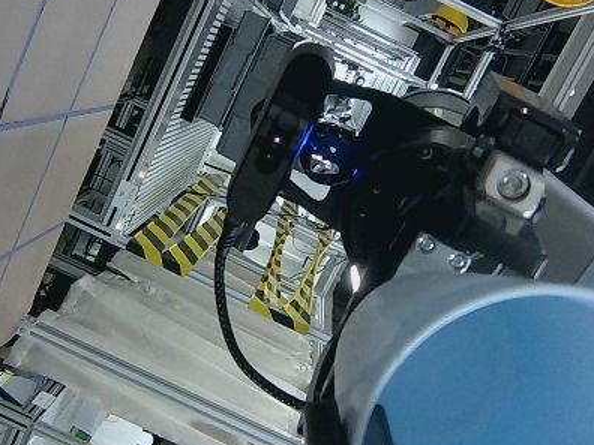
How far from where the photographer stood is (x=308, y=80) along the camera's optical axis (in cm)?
29.7

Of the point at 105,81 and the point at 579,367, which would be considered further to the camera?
the point at 105,81

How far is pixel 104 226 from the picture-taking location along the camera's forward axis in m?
2.058

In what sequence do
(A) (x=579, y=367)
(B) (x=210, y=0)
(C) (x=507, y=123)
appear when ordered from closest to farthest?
(A) (x=579, y=367) → (C) (x=507, y=123) → (B) (x=210, y=0)

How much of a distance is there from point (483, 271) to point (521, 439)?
0.059m

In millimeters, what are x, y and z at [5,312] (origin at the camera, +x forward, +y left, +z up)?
(1236, 518, -159)

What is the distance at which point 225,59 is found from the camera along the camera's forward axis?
2.179 meters

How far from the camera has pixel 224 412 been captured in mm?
1614

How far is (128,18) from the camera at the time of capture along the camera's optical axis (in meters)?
1.111

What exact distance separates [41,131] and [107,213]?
43.54 inches

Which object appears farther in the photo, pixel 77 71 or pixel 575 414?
pixel 77 71

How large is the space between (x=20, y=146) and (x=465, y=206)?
817mm

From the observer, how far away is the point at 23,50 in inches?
31.16

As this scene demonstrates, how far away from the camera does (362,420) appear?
0.474 ft

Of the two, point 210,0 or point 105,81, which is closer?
point 105,81

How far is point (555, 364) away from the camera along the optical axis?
7.77 inches

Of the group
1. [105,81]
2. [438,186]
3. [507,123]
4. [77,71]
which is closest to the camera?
[507,123]

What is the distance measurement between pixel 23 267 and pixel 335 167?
1.033m

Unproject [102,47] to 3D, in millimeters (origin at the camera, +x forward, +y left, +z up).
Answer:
(1054, 298, 269)

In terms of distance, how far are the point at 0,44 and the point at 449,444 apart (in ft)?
2.232

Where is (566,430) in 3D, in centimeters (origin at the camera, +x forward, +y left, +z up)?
(20.0, -7.6, -5.9)

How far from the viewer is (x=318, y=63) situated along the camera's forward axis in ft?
0.971
